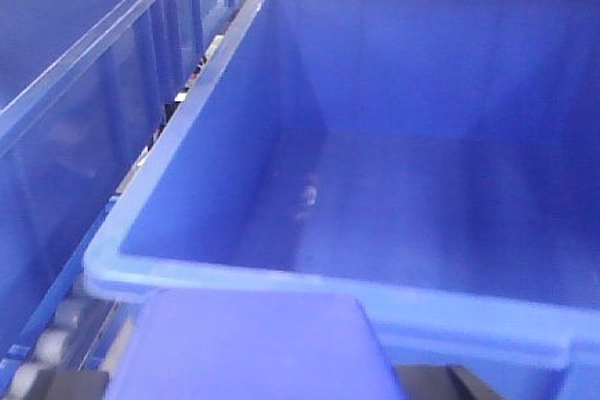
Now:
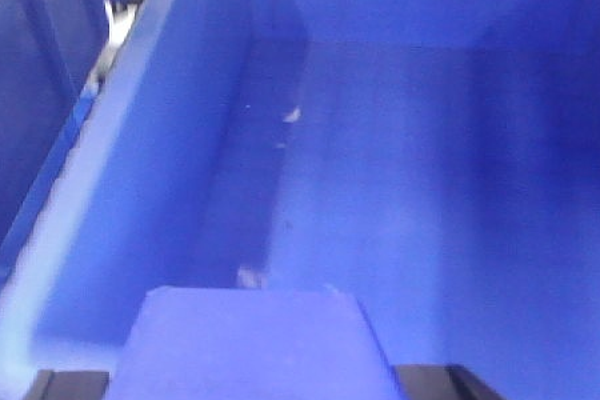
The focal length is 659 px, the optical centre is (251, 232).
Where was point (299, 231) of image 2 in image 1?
[318, 265]
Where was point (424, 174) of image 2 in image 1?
[426, 227]
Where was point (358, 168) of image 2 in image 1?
[369, 222]
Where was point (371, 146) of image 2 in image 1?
[380, 206]
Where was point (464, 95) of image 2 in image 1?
[459, 172]
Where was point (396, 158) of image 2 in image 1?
[402, 215]
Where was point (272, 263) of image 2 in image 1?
hidden
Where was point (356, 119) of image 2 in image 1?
[367, 187]
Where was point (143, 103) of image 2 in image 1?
[201, 131]
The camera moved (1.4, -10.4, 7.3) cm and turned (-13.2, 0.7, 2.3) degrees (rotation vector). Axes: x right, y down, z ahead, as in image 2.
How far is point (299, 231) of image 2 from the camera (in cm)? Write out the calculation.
In image 1: (318, 265)
Lens distortion: small
Without the rotation = (318, 265) rotated by (13.2, -0.7, -2.3) degrees = (309, 109)
Disparity in y = 109 - 231 = -122 px
Pixels from centre = 109 - 232 = -123 px
Depth = (focal length * move down - pixels from centre * move ahead) / disparity = (659 * (-10.4) - (-123) * 7.3) / (-122) = (-6853.6 - (-897.9)) / (-122) = -5955.7 / (-122) = 48.8 cm
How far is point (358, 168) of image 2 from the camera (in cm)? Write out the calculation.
In image 1: (369, 222)
Lens distortion: small
Without the rotation = (369, 222) rotated by (13.2, -0.7, -2.3) degrees = (361, 62)
Disparity in y = 62 - 168 = -106 px
Pixels from centre = 62 - 232 = -170 px
Depth = (focal length * move down - pixels from centre * move ahead) / disparity = (659 * (-10.4) - (-170) * 7.3) / (-106) = (-6853.6 - (-1241)) / (-106) = -5612.6 / (-106) = 52.9 cm
